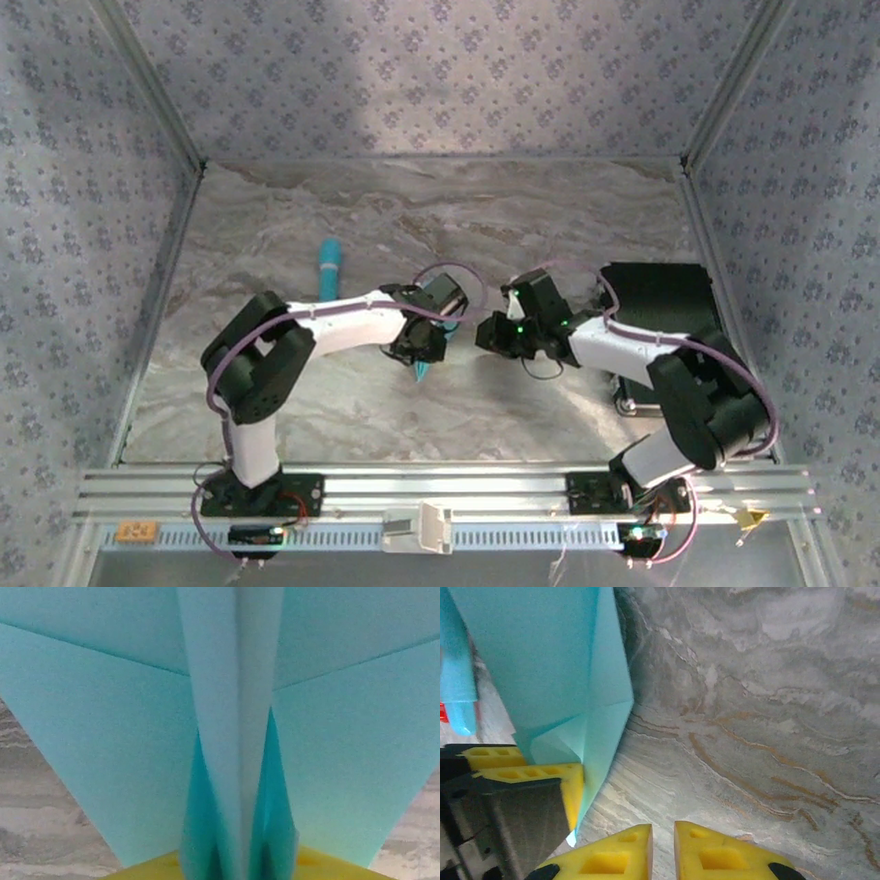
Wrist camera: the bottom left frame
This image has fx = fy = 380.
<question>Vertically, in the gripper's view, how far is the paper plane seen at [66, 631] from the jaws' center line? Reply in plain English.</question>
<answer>Estimate: 55 mm up.</answer>
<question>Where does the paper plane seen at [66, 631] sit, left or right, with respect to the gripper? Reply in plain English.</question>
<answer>I'm going with left.</answer>
